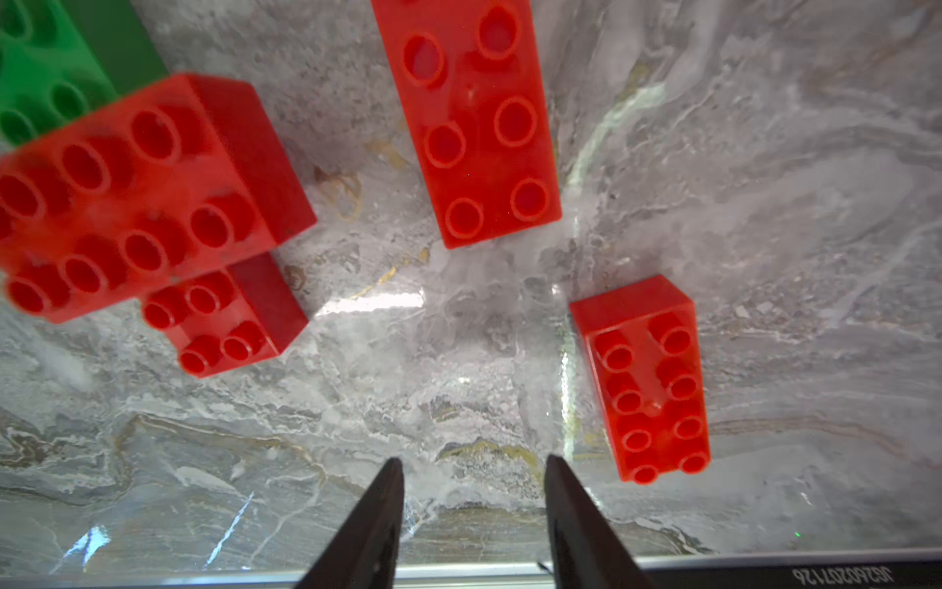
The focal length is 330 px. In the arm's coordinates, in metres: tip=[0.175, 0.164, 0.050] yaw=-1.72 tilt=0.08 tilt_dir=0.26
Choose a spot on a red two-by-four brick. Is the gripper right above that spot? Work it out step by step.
Red two-by-four brick: at (636, 324)
Where the gripper would land: (477, 386)
Error right in the picture: about 0.047 m
Error up in the picture: about 0.037 m
Picture right, in the arm's axes = (cos(yaw), sin(yaw)) = (cos(-1.72), sin(-1.72)) = (-0.149, -0.989)
Picture up, in the arm's axes = (-sin(yaw), cos(yaw)) = (0.989, -0.149)
Move = error right * picture right + error up * picture up = 0.047 * (-0.149, -0.989) + 0.037 * (0.989, -0.149) = (0.030, -0.052) m
Goal = tip + move = (0.175, 0.164) + (0.030, -0.052) = (0.205, 0.112) m
Length of the move = sqrt(0.030^2 + (-0.052)^2) = 0.060 m
Lined up (within 0.02 m)? 0.060 >= 0.02, so no
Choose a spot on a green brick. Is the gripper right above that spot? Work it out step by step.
Green brick: at (80, 56)
Where the gripper would land: (477, 386)
Error right in the picture: about -0.088 m
Error up in the picture: about 0.100 m
Picture right, in the arm's axes = (cos(yaw), sin(yaw)) = (cos(-1.72), sin(-1.72)) = (-0.149, -0.989)
Picture up, in the arm's axes = (-sin(yaw), cos(yaw)) = (0.989, -0.149)
Move = error right * picture right + error up * picture up = -0.088 * (-0.149, -0.989) + 0.100 * (0.989, -0.149) = (0.112, 0.072) m
Goal = tip + move = (0.175, 0.164) + (0.112, 0.072) = (0.287, 0.236) m
Length of the move = sqrt(0.112^2 + 0.072^2) = 0.133 m
Lined up (within 0.02 m)? 0.133 >= 0.02, so no
